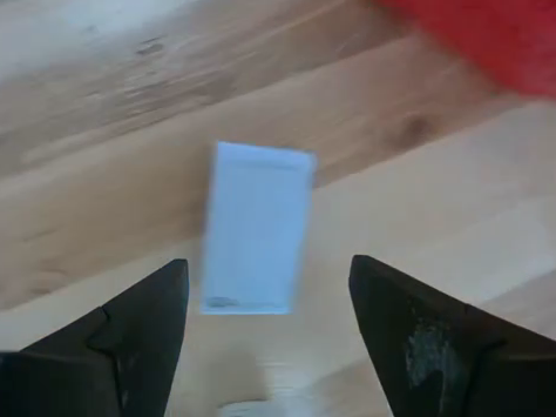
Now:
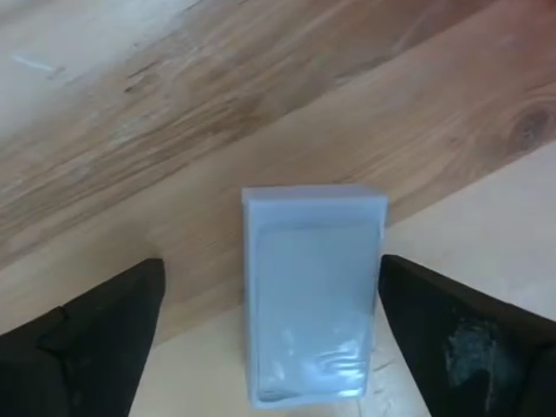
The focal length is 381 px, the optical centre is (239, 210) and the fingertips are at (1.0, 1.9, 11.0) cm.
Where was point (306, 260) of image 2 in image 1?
[255, 193]
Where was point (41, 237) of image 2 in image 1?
[51, 155]
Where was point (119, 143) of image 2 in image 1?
[125, 90]
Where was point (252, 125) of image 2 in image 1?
[228, 94]
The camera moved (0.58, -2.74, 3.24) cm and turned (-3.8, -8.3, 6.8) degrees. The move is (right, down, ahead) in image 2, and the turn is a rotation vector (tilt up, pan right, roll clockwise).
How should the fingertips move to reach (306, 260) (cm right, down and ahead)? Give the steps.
Same point in image 1: (255, 193)
Lens distortion: small
Corrected for the turn = (255, 193) rotated by (3.8, 8.3, -6.8) degrees = (307, 162)
Disparity in y = 162 - 260 = -98 px
Pixels from centre = 162 - 210 = -48 px
Depth = (focal length * move down - pixels from centre * move ahead) / disparity = (381 * (-2.74) - (-48) * 3.24) / (-98) = (-1043.94 - (-155.52)) / (-98) = -888.42 / (-98) = 9.1 cm
Right of the camera = (x - centre x) * depth / focal length = (306 - 239) * 9.1 / 381 = 1.6 cm
Down from the camera = (y - centre y) * depth / focal length = (260 - 210) * 9.1 / 381 = 1.2 cm
Offset = (right, down, depth) - fingertips = (1.6, 1.2, 9.1) - (1.0, 1.9, 11.0) = (0.6, -0.7, -1.9) cm
Between the fingers? maybe
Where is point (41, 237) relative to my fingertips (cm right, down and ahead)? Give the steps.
Same point in image 1: (51, 155)
Lens distortion: small
Corrected for the turn = (51, 155) rotated by (3.8, 8.3, -6.8) degrees = (108, 151)
Disparity in y = 151 - 237 = -86 px
Pixels from centre = 151 - 210 = -59 px
Depth = (focal length * move down - pixels from centre * move ahead) / disparity = (381 * (-2.74) - (-59) * 3.24) / (-86) = (-1043.94 - (-191.16)) / (-86) = -852.78 / (-86) = 9.9 cm
Right of the camera = (x - centre x) * depth / focal length = (41 - 239) * 9.9 / 381 = -5.1 cm
Down from the camera = (y - centre y) * depth / focal length = (237 - 210) * 9.9 / 381 = 0.7 cm
Offset = (right, down, depth) - fingertips = (-5.1, 0.7, 9.9) - (1.0, 1.9, 11.0) = (-6.1, -1.2, -1.1) cm
Between the fingers? no
